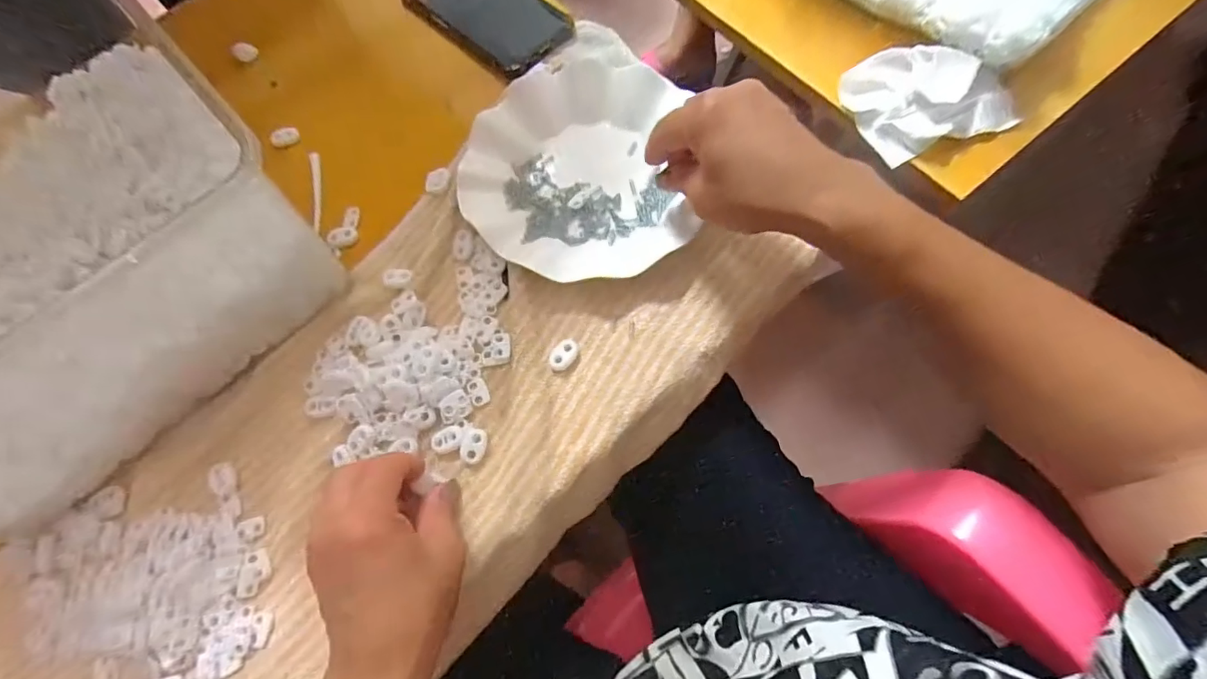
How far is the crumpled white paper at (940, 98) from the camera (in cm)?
38.0
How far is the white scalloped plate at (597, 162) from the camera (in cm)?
37.9
